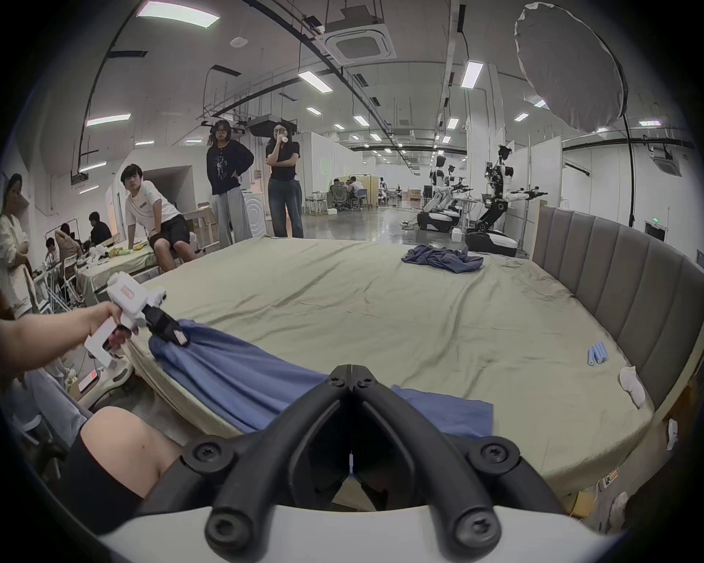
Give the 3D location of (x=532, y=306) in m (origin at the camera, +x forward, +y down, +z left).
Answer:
(0.519, 0.080, -0.601)

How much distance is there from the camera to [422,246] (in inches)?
37.94

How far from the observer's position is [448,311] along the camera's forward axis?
1.730ft

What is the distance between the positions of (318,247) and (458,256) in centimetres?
72.4

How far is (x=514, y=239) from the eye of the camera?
2.97 m

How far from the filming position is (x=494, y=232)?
2350mm

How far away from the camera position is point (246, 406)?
257 millimetres

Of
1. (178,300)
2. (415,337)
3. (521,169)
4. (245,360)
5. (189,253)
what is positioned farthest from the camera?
(521,169)

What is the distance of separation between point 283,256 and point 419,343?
812 millimetres

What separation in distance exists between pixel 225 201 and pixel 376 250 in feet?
6.62

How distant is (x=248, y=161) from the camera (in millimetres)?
1893

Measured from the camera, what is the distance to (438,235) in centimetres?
364.2

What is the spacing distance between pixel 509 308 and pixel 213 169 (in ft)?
9.26

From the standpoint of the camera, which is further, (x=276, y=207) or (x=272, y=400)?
(x=276, y=207)

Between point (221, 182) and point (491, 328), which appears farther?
point (221, 182)

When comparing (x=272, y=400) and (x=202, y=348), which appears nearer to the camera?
(x=272, y=400)

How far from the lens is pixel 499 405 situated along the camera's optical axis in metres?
0.25

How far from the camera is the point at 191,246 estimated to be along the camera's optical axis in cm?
150.2

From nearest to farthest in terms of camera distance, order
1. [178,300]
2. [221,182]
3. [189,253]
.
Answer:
[178,300]
[189,253]
[221,182]

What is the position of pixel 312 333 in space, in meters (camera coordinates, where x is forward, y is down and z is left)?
(0.454, 0.116, 0.088)

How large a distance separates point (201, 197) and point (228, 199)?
5.58 metres

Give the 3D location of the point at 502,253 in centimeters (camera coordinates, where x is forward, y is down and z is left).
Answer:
(216.1, -36.3, -189.1)

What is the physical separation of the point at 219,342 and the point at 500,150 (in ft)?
10.47
